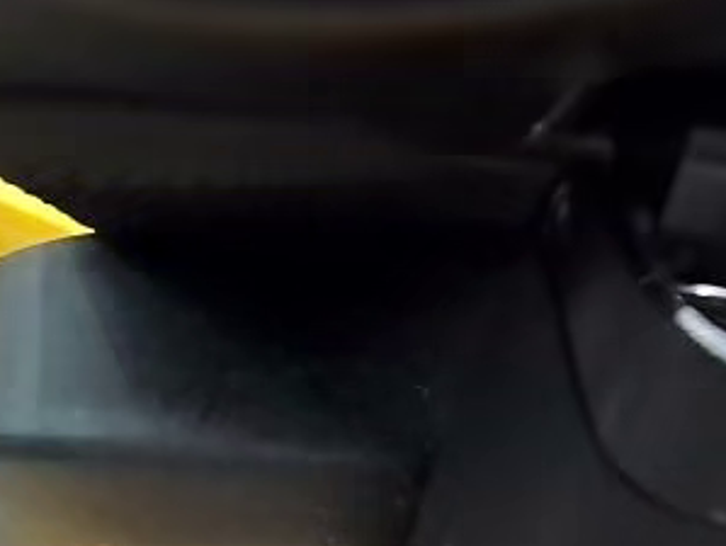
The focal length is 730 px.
If I'm looking through this camera, how far away is the point at (25,399) in metres? Roughly is fine. Return JSON. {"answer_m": 0.08}
Q: distance between the point at (651,493) and the point at (154,467) in metres? Roughly is fine. Return JSON. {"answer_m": 0.05}
I need to know: is the point at (579,37) over 0.02 m from the camera? Return JSON. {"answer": true}
i need the depth for the point at (651,493)
In metres, please. Roughly is fine. Return JSON. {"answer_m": 0.06}
Estimate the distance from the camera to the point at (464,219). In metres, please. Roughly is fine. Return JSON. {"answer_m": 0.07}
Using depth, how far is the point at (360,544) from the point at (25,399) in metres? Roughly is fine. Return JSON. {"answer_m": 0.04}
Report the depth value at the point at (154,467). In metres, please. Roughly is fine. Return JSON. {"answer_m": 0.07}
